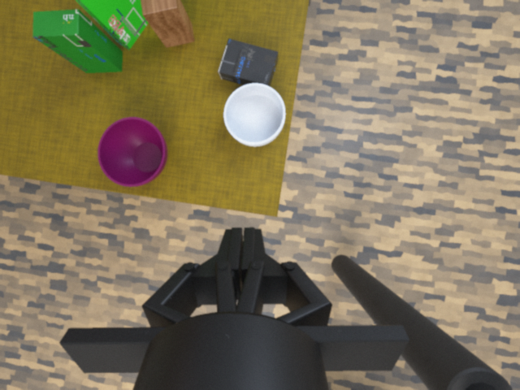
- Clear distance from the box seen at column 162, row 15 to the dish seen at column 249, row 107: 4.7 in
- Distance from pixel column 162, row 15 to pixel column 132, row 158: 8.1 in
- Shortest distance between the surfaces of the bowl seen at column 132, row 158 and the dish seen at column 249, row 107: 3.5 in
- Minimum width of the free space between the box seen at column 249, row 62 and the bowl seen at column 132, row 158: 4.8 in
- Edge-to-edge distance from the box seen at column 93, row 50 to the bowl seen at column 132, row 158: 3.9 in
